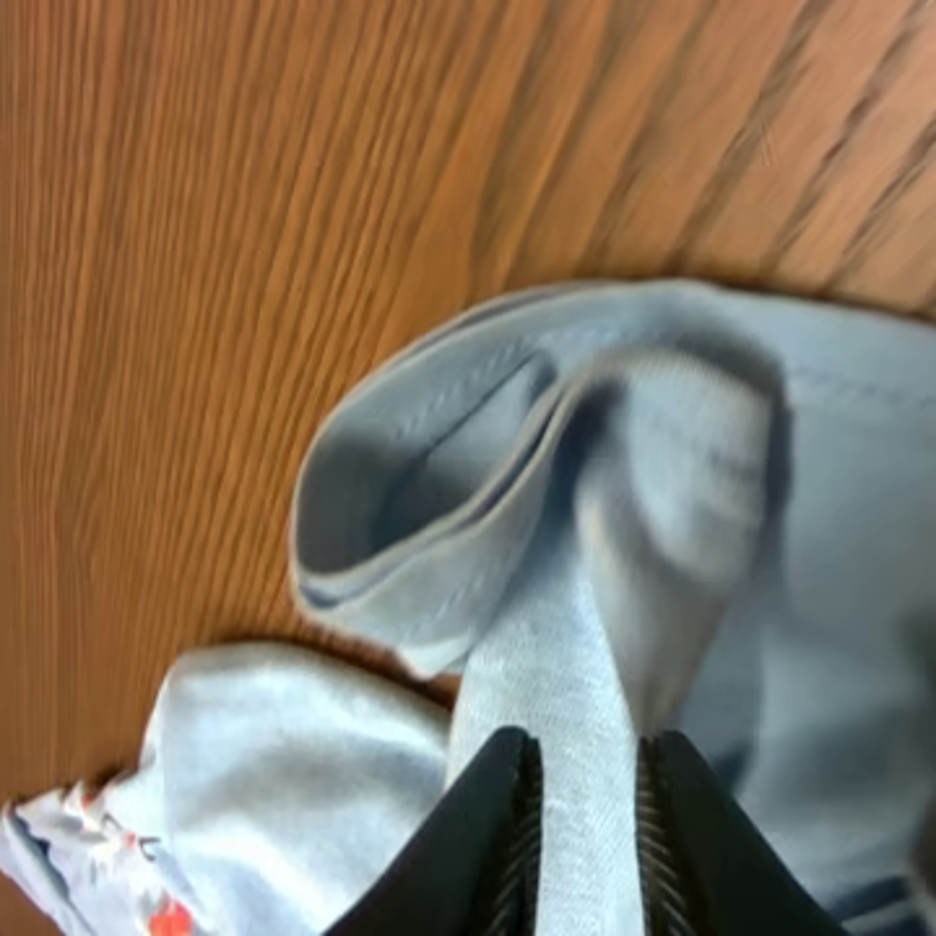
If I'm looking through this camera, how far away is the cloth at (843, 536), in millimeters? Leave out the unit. 108
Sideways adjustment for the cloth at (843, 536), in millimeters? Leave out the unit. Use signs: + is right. 33
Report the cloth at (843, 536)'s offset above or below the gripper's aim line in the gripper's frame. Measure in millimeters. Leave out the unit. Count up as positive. 18
